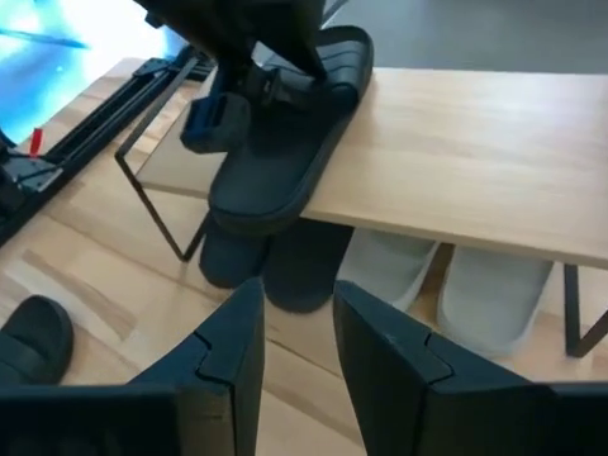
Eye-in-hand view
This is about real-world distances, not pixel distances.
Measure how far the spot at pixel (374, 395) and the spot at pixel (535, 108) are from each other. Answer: 0.355 meters.
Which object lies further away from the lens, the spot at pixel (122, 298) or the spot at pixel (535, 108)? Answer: The spot at pixel (122, 298).
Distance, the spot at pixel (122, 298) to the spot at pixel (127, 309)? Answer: 0.019 meters.
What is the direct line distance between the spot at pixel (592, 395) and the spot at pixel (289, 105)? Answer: 0.310 meters.
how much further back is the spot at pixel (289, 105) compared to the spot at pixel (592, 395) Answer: 0.287 meters.
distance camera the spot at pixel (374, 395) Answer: 0.079 meters.
